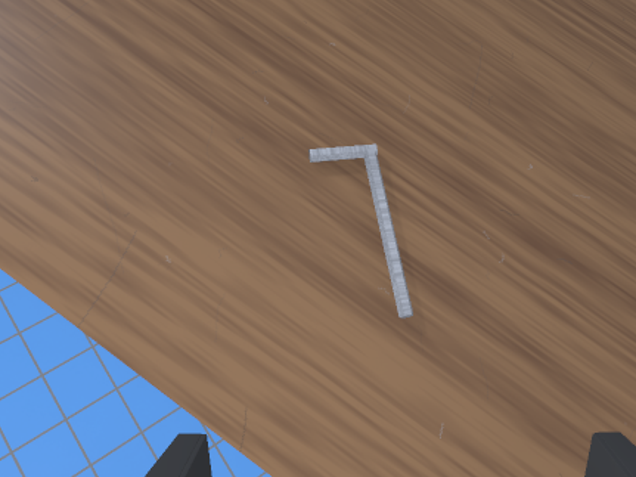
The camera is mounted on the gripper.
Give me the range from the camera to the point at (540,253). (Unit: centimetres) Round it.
16 cm
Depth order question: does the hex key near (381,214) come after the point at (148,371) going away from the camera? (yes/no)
Yes
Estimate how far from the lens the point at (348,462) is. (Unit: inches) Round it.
5 in
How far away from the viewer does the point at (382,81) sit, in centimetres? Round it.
18 cm
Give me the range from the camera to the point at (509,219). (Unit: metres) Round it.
0.16 m
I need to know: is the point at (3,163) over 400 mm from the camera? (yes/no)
No
